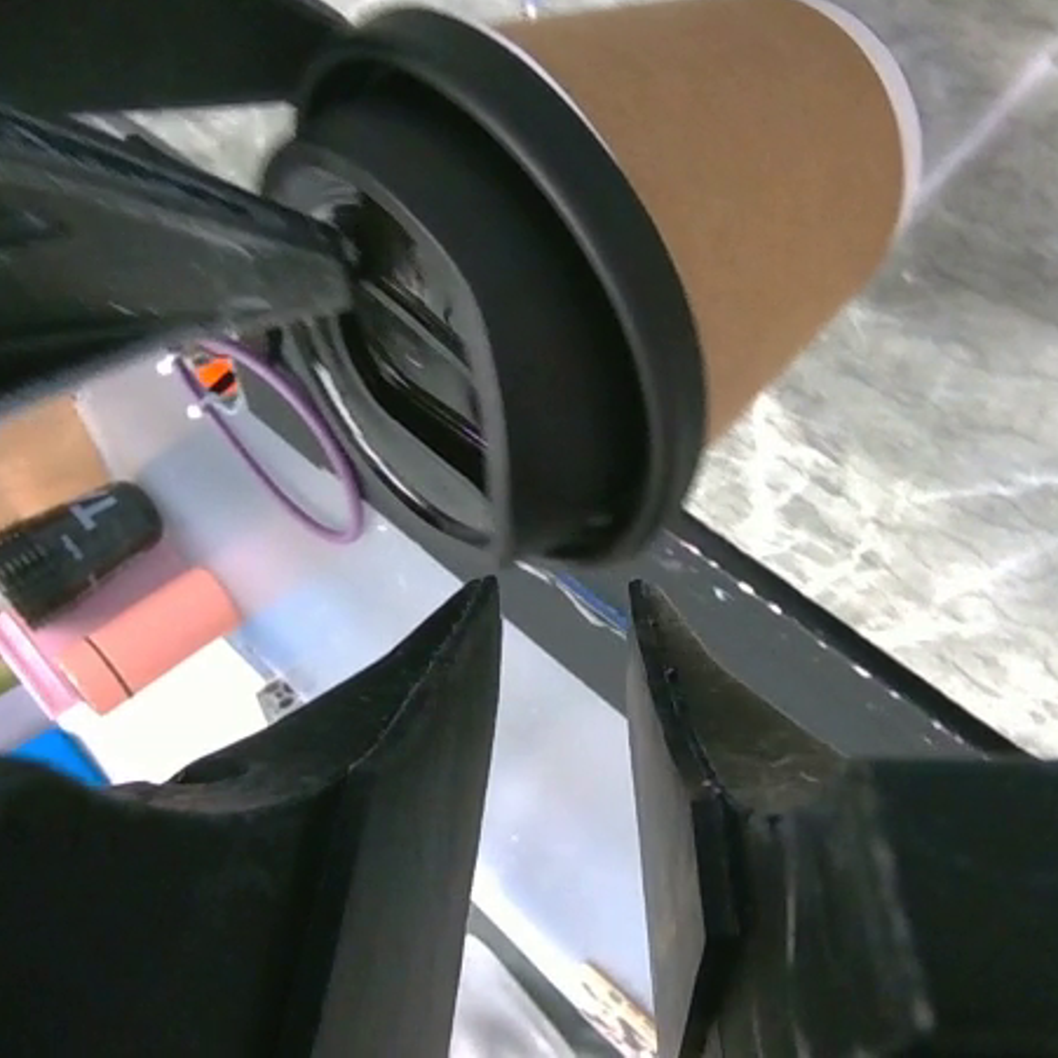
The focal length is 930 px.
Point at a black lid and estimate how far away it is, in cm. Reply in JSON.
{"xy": [514, 355], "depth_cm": 11.1}
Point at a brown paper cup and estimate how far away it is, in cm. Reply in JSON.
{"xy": [754, 113], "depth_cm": 13.6}
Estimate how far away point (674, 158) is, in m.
0.120
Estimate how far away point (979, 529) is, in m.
0.214
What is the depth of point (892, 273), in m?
0.195
